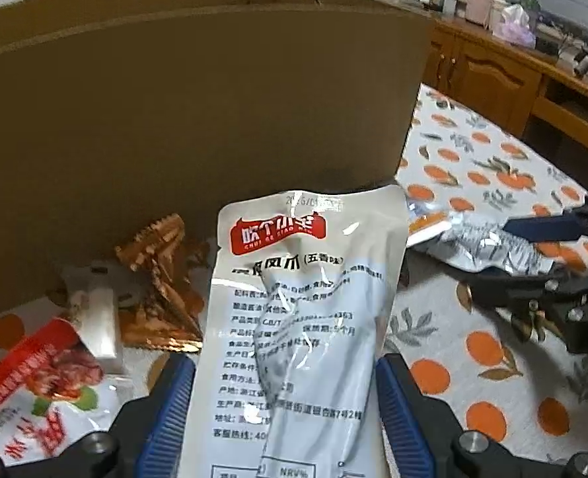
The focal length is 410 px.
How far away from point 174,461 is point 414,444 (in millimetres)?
58

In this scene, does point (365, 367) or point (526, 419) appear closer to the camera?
point (365, 367)

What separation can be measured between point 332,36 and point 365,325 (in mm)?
139

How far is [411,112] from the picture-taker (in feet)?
0.833

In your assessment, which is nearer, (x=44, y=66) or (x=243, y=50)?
(x=44, y=66)

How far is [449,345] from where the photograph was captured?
0.595 ft

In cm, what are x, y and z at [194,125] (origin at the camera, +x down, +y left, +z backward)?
(-5.0, 4.3, -17.0)

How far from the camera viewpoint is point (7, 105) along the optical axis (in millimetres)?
114

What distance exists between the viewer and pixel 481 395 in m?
0.161

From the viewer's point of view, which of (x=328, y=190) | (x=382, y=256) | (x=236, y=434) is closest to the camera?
(x=236, y=434)

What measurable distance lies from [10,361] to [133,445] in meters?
0.087

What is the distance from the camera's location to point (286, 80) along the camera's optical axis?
18.3 cm

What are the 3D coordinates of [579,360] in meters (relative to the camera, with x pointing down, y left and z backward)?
(0.065, -0.159, -0.178)

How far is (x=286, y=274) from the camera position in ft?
0.447

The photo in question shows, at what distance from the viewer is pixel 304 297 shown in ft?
0.414

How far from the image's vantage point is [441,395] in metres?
0.160

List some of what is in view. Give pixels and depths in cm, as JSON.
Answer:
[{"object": "long white snack pouch", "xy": [298, 381], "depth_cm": 10.1}, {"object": "open cardboard box", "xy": [133, 136], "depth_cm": 15.6}, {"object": "red-and-white packet", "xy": [40, 394], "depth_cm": 12.3}, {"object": "small white bar", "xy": [96, 315], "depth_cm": 15.7}, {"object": "copper foil wrapper", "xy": [166, 274], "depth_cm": 17.1}]

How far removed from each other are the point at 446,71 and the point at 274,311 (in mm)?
1569
